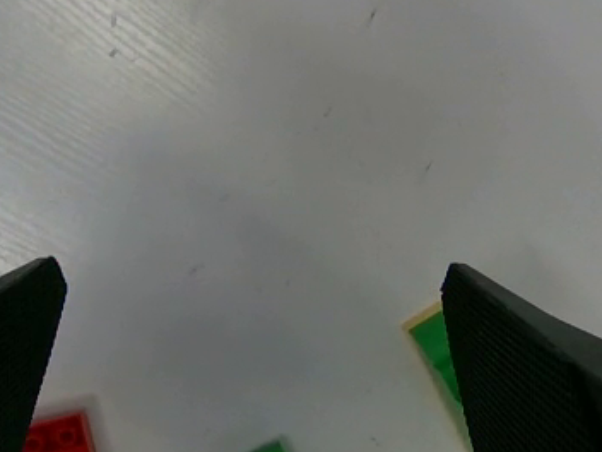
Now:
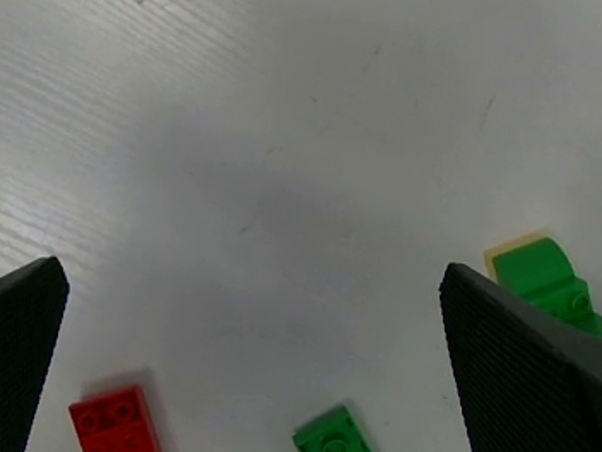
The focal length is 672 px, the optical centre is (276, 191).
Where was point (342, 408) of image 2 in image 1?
[277, 443]
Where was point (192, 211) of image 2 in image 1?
[146, 250]
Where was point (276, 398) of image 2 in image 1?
[214, 430]
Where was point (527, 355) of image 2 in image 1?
on the gripper
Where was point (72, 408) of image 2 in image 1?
hidden
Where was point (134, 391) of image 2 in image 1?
[79, 417]
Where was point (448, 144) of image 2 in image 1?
[388, 202]
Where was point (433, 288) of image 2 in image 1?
[368, 334]
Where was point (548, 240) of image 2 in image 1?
hidden
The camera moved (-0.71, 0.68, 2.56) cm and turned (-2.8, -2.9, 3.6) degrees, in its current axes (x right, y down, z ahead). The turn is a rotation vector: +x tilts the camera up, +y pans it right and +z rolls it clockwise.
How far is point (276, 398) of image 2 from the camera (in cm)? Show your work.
Same point in image 1: (214, 430)
Lens distortion: small
Without the rotation = (214, 430) rotated by (2.8, 2.9, -3.6) degrees = (263, 395)
Disparity in x = 263 − 276 = -13 px
Pixels from centre = 263 − 276 = -13 px
Depth = (focal length × move right − pixels from centre × move ahead) ÷ disparity = (672 × (-0.71) − (-13) × 2.56) ÷ (-13) = (-477.12 − (-33.28)) ÷ (-13) = -443.84 ÷ (-13) = 34.1 cm
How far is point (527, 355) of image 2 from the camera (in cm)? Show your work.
Same point in image 1: it moves with the camera, so can't triangulate
Depth by eye ≈ 9.7 cm
